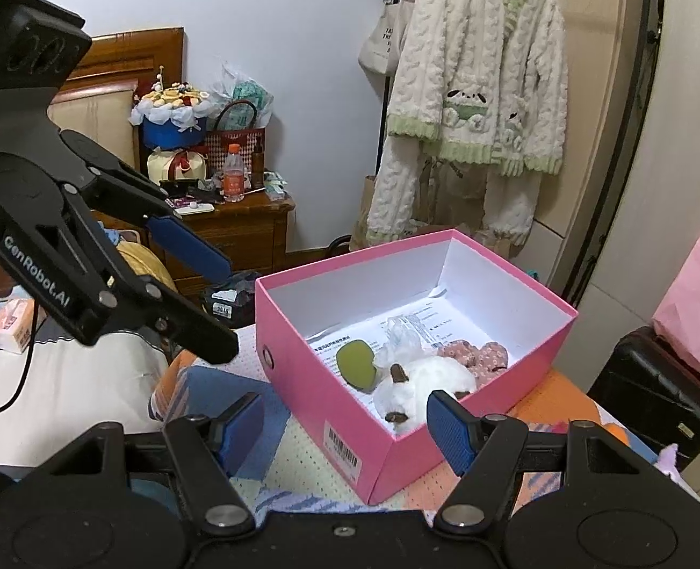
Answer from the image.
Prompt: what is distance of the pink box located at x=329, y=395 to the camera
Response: 28.9 centimetres

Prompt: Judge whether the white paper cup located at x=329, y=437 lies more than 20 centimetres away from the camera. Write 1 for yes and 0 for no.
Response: I can't answer that: there isn't a white paper cup in the photo.

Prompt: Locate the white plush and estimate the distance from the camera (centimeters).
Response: x=425, y=379, 32.1 centimetres

